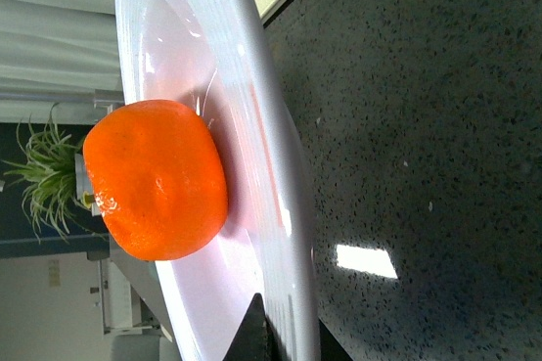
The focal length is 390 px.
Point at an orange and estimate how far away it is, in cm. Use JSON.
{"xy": [153, 164], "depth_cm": 14.2}
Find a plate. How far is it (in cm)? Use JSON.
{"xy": [166, 51], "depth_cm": 17.4}
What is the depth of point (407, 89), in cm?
18.7
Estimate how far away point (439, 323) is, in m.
0.178
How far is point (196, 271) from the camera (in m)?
0.216
